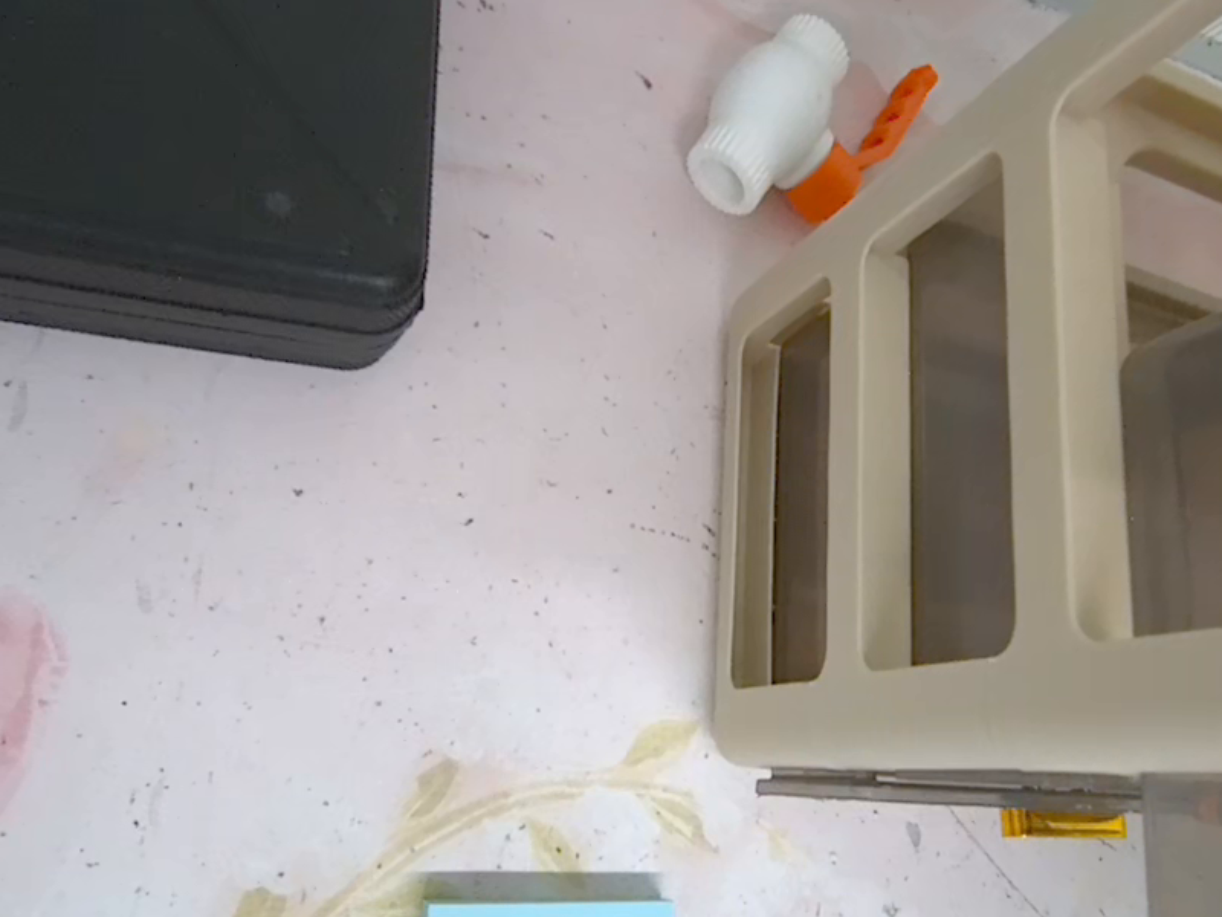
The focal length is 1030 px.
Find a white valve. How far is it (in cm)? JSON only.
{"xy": [766, 142], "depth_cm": 37.0}
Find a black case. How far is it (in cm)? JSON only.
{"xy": [2, 48], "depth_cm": 23.0}
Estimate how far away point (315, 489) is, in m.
0.306
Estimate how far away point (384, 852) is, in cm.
29.6
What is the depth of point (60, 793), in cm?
26.3
